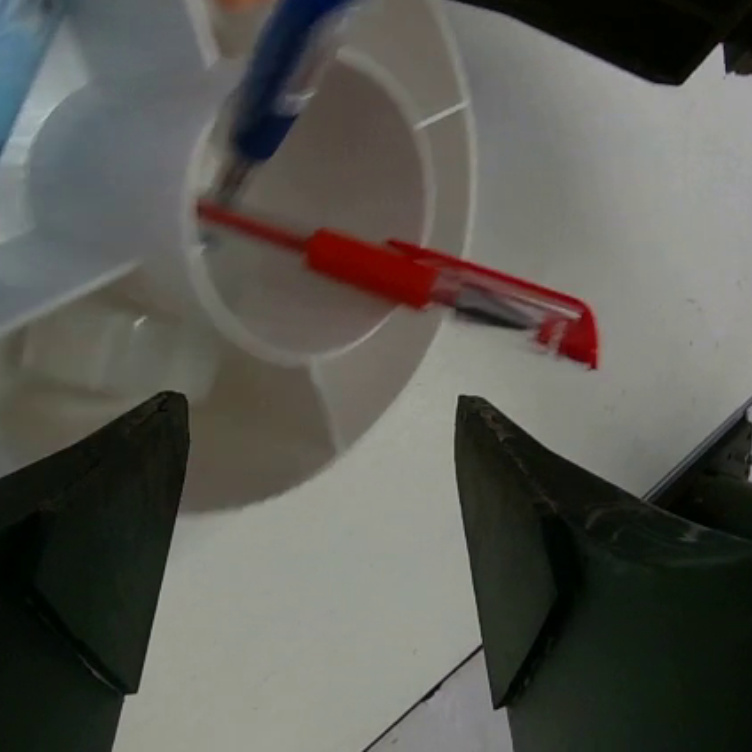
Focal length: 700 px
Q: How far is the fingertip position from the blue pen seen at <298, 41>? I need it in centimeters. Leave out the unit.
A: 7.3
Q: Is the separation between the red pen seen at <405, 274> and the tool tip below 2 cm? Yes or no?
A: no
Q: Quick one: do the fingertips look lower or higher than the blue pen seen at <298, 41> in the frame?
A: lower
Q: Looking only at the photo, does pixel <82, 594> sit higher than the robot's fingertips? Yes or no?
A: no
